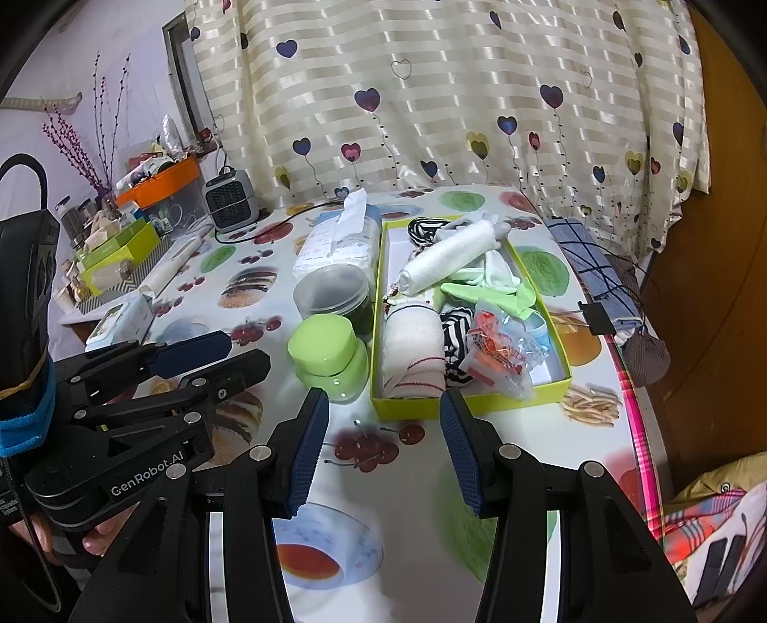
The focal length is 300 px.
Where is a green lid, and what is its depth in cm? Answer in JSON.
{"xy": [323, 344], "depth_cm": 20.9}
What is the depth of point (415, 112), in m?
0.554
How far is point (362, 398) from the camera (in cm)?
23.9
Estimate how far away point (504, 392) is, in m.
0.176
